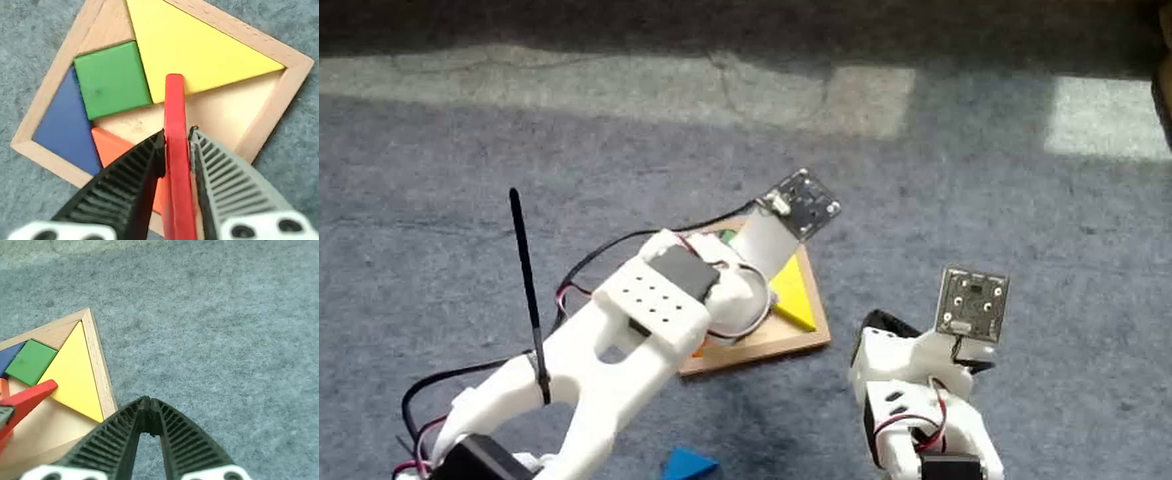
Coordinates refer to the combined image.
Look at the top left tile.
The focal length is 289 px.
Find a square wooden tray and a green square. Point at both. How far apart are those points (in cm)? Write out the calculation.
Square wooden tray: pixel (233, 27), depth: about 14.5 cm
Green square: pixel (112, 78), depth: about 15.3 cm
Gap in the image plane: about 6.7 cm
Depth gap = 15.3 - 14.5 = 0.8 cm
Distance = sqrt(gap in the image plane^2 + depth gap^2) = sqrt(6.7^2 + 0.8^2) = 6.7 cm
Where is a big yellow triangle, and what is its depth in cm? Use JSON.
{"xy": [188, 46], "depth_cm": 14.8}
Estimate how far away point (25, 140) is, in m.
0.162
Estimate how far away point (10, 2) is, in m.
0.168
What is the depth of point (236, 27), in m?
0.145
